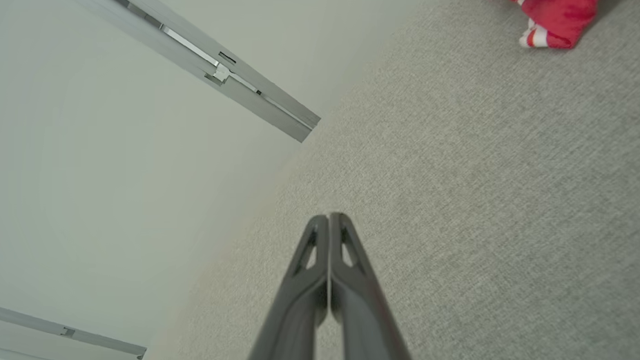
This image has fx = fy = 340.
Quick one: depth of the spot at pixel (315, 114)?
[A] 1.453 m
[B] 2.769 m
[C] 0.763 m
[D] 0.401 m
C
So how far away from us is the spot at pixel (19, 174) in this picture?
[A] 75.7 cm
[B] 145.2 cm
A
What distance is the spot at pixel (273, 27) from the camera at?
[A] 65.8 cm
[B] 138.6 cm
A
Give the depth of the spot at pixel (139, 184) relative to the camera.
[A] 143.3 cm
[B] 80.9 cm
B
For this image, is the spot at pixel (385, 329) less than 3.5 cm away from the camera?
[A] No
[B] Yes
A
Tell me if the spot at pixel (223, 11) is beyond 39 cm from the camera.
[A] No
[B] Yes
B
